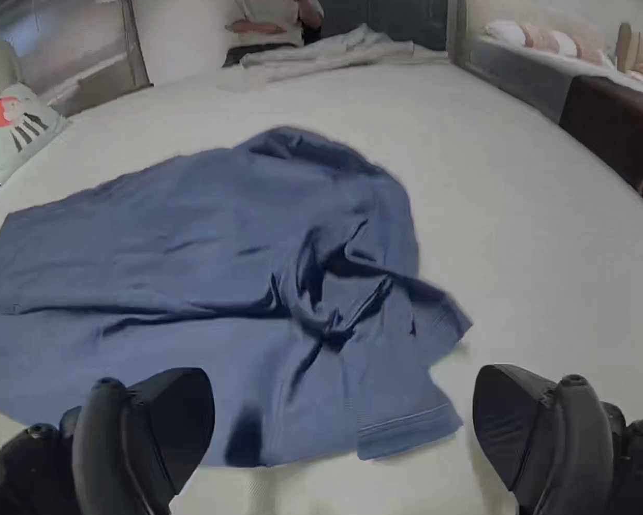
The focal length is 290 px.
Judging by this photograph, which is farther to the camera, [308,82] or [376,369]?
[308,82]

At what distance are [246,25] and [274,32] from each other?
0.620ft

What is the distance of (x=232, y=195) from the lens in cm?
24.3

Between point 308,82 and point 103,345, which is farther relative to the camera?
point 308,82

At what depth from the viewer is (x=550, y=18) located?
148.9cm

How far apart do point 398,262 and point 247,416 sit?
130 millimetres

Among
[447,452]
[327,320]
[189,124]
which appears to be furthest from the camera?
[189,124]

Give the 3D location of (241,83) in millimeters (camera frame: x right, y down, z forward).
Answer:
(-208, -426, 631)

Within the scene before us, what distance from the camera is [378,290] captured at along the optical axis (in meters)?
0.172

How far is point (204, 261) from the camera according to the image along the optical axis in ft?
0.667

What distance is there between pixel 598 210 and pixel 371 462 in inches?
12.68

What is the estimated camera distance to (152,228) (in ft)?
0.765

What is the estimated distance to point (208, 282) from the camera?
0.628ft

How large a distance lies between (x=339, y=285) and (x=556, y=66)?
1.803 m

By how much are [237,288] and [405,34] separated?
2782 millimetres

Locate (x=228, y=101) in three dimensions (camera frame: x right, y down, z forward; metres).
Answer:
(-0.200, -0.317, 0.538)

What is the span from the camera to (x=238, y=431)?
0.133 metres

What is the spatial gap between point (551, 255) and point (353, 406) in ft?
0.633

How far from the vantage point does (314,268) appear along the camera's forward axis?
190 millimetres

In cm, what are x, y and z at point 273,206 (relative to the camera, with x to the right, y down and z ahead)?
(-3.9, -4.0, 23.4)

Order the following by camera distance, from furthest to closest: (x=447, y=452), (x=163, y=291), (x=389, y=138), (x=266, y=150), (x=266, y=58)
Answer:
(x=266, y=58), (x=389, y=138), (x=266, y=150), (x=163, y=291), (x=447, y=452)

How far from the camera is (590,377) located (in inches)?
4.72

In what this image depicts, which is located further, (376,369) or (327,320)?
(327,320)
